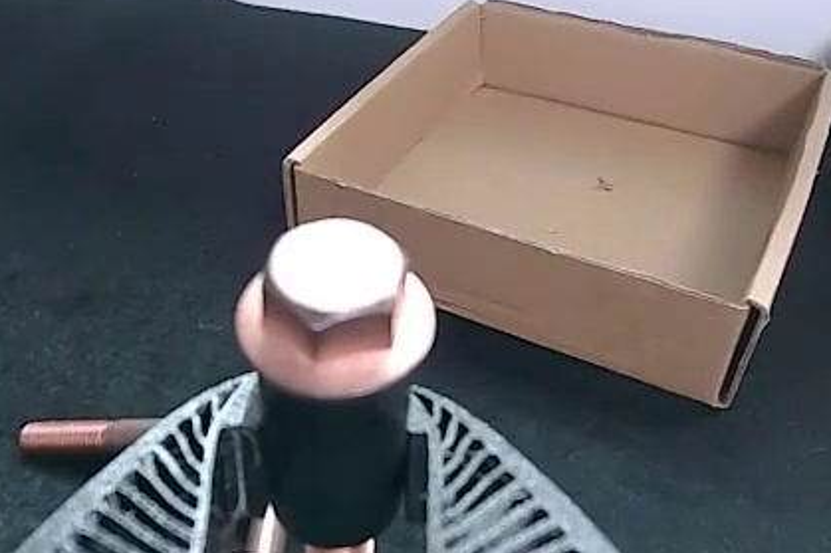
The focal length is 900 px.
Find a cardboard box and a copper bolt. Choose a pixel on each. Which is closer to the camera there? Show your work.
Cardboard box: pixel (558, 282), depth ≈ 26.4 cm
Copper bolt: pixel (334, 316), depth ≈ 10.0 cm
Depths: 10.0 < 26.4
Closer to the camera: copper bolt
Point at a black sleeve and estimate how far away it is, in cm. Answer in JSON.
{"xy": [336, 472], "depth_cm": 11.6}
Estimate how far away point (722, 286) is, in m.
0.307
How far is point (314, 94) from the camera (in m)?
0.426
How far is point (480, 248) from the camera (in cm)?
27.3
